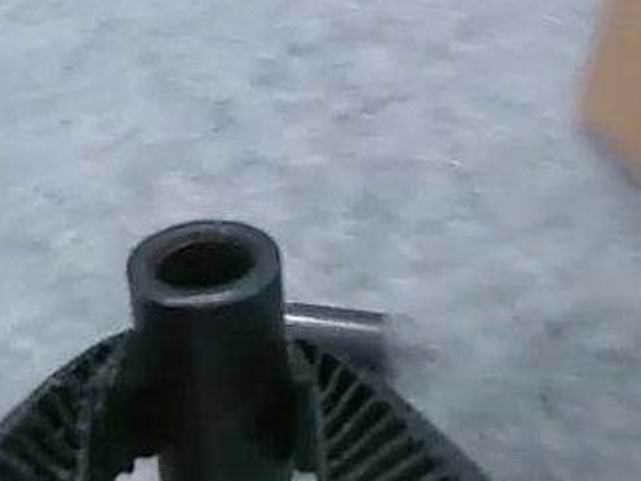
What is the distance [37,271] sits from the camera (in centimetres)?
26.9

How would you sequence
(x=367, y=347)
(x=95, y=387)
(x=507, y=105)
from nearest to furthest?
(x=95, y=387) → (x=367, y=347) → (x=507, y=105)

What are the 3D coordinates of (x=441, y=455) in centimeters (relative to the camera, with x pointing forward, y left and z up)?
(10.5, -1.4, -2.5)

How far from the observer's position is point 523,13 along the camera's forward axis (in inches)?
12.53

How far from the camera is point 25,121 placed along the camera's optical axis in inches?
11.82

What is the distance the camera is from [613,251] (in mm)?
261

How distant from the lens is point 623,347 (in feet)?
0.802

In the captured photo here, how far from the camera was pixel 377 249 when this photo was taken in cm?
26.8

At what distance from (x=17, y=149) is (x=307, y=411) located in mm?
205

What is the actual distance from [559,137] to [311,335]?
107 millimetres

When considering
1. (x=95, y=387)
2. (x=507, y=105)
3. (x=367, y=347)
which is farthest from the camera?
(x=507, y=105)

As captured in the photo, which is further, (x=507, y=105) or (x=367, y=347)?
(x=507, y=105)

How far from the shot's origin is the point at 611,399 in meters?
0.236

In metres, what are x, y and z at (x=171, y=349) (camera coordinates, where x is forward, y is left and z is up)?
(0.115, 0.019, -0.014)

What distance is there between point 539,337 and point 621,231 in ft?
0.139

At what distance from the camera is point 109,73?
1.020ft

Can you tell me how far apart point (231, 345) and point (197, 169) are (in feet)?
0.583

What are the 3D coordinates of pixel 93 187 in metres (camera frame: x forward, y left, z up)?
(0.285, 0.072, 0.017)

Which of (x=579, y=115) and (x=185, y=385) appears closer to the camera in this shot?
(x=185, y=385)

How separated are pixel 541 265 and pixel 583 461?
5.7cm

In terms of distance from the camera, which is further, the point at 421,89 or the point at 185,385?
the point at 421,89

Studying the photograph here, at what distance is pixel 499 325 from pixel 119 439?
15.3 cm

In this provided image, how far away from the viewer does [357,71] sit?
308mm
